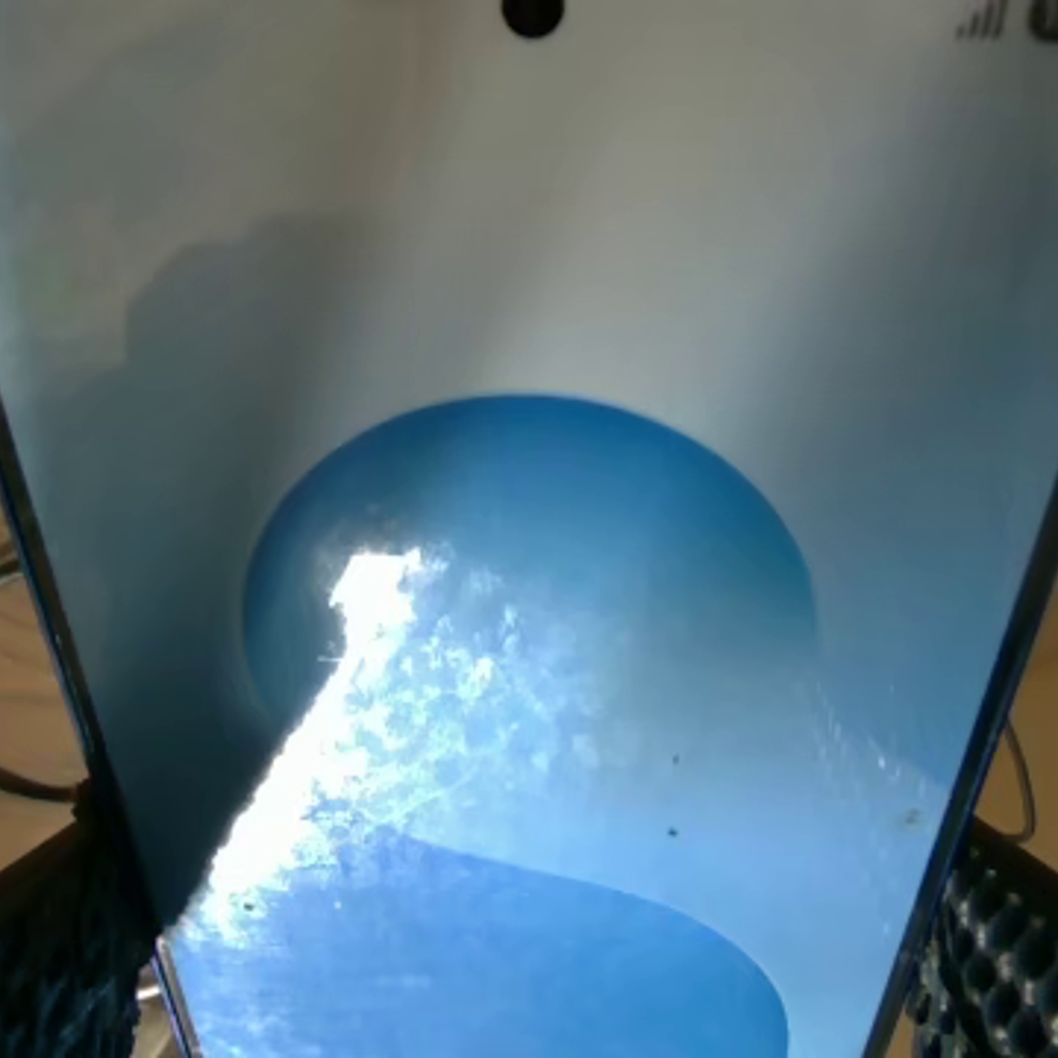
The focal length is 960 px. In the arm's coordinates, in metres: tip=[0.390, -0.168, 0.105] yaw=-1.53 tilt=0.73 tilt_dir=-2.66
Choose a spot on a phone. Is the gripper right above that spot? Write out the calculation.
Phone: pixel (545, 333)
Spot straight below the gripper: (527, 868)
Error right in the image ~ 0.011 m
Error up in the image ~ 0.050 m
Image right, in the arm's axes = (cos(yaw), sin(yaw)) = (cos(-1.53), sin(-1.53)) = (0.041, -0.999)
Image up, in the arm's axes = (-sin(yaw), cos(yaw)) = (0.999, 0.041)
Move = error right * image right + error up * image up = 0.011 * (0.041, -0.999) + 0.050 * (0.999, 0.041) = (0.050, -0.009) m
Goal = tip + move = (0.390, -0.168) + (0.050, -0.009) = (0.440, -0.177) m
Distance to move = sqrt(0.050**2 + (-0.009)**2) = 0.051 m
Lined up (within 0.02 m)? 0.051 >= 0.02, so no
